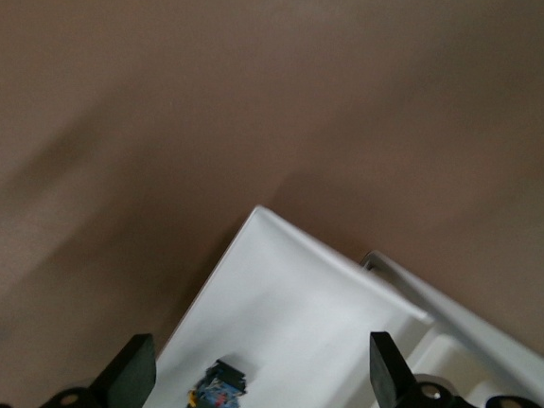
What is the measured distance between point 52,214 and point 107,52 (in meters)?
0.168

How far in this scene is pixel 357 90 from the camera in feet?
1.250

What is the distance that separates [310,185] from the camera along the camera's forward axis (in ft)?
1.308

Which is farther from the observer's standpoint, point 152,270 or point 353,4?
point 152,270

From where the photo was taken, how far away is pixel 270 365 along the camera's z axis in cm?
35.8

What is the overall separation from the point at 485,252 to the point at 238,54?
1.225ft

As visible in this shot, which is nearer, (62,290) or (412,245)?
(62,290)

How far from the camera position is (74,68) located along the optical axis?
0.347 m

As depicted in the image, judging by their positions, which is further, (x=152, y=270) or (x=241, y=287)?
(x=152, y=270)

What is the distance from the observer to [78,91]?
35.2 centimetres

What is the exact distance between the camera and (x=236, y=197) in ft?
1.288

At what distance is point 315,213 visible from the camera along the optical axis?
0.407m

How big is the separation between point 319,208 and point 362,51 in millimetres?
171

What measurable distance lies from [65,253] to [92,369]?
0.138 metres

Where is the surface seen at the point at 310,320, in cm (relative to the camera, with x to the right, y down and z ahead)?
(3.8, 11.2, 35.0)

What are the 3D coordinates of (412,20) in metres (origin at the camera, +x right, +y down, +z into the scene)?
(0.145, -0.190, 0.370)

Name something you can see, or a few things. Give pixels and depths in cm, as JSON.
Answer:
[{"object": "white drawer floor", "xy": [293, 308], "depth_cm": 34.6}]

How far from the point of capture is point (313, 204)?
404 mm
